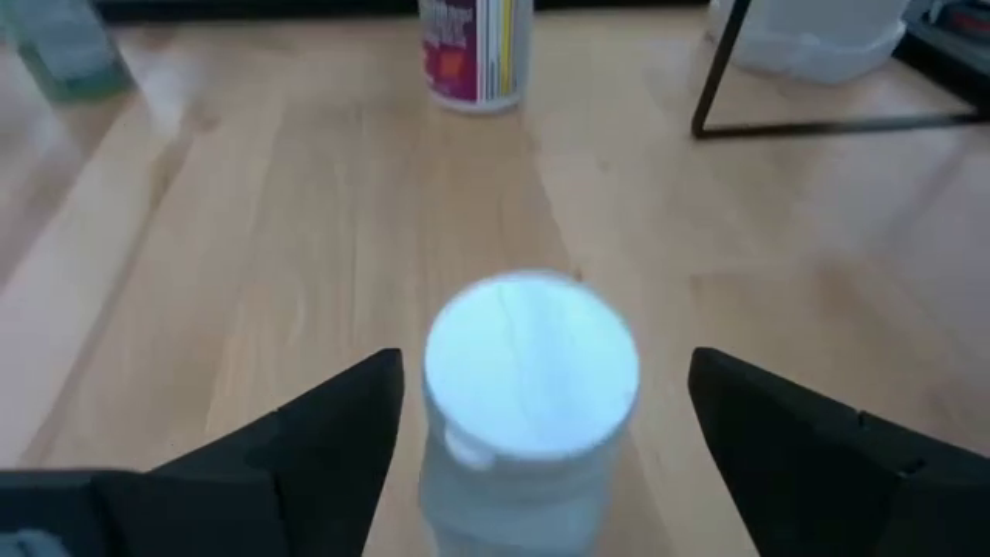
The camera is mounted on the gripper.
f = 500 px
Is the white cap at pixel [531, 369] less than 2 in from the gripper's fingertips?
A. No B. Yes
B
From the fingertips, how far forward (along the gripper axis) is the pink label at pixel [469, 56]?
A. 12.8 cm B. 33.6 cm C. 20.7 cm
C
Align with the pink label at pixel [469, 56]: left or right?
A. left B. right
A
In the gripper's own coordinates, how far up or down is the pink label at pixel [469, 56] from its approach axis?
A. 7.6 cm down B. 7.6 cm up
B
